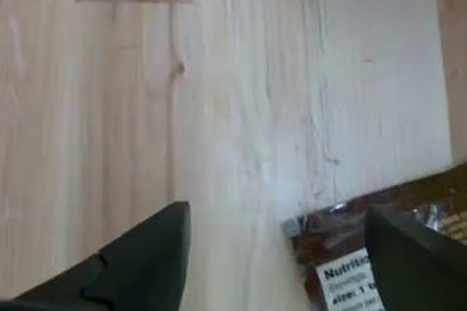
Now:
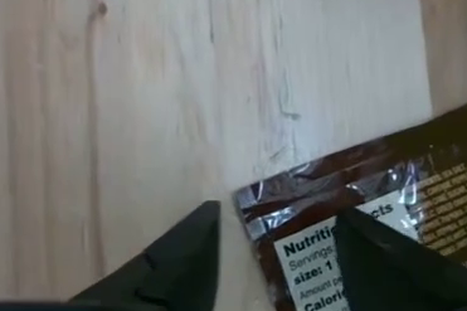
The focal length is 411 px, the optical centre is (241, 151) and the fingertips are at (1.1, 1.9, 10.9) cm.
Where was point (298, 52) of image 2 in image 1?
[340, 108]
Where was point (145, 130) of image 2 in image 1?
[212, 168]
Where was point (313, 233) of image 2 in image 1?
[349, 261]
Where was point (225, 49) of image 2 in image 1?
[279, 104]
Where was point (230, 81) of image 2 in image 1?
[283, 130]
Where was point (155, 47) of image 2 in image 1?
[222, 100]
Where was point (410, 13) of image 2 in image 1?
[435, 76]
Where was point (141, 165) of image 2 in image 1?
[208, 197]
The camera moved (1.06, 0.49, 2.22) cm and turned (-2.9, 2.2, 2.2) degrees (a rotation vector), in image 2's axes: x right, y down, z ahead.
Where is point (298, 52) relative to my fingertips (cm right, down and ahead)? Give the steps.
In image 1: (340, 108)
Lens distortion: small
With the camera's turn undone = (340, 108) rotated by (2.9, -2.2, -2.2) degrees = (322, 84)
Parallax in y = 84 - 52 = 32 px
Pixels from centre = 84 - 151 = -67 px
Depth = (focal length * move down - pixels from centre * move ahead) / parallax = (411 * 0.49 - (-67) * 2.22) / 32 = (201.39 - (-148.74)) / 32 = 350.13 / 32 = 10.9 cm
Right of the camera = (x - centre x) * depth / focal length = (298 - 241) * 10.9 / 411 = 1.5 cm
Down from the camera = (y - centre y) * depth / focal length = (52 - 151) * 10.9 / 411 = -2.6 cm
From the fingertips = (right, down, depth) - fingertips = (1.5, -2.6, 10.9) - (1.1, 1.9, 10.9) = (0.4, -4.5, 0.0) cm
Is that point where the fingertips would close? no
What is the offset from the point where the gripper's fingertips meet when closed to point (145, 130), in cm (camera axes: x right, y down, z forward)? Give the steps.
In image 1: (212, 168)
Lens distortion: small
With the camera's turn undone = (212, 168) rotated by (2.9, -2.2, -2.2) degrees = (196, 149)
Parallax in x = 196 - 145 = 51 px
Pixels from centre = 196 - 241 = -45 px
Depth = (focal length * move right - pixels from centre * move ahead) / parallax = (411 * 1.06 - (-45) * 2.22) / 51 = (435.66 - (-99.9)) / 51 = 535.56 / 51 = 10.5 cm
Right of the camera = (x - centre x) * depth / focal length = (145 - 241) * 10.5 / 411 = -2.5 cm
Down from the camera = (y - centre y) * depth / focal length = (130 - 151) * 10.5 / 411 = -0.5 cm
From the fingertips = (right, down, depth) - fingertips = (-2.5, -0.5, 10.5) - (1.1, 1.9, 10.9) = (-3.6, -2.4, -0.4) cm
Is that point where the fingertips would close? no
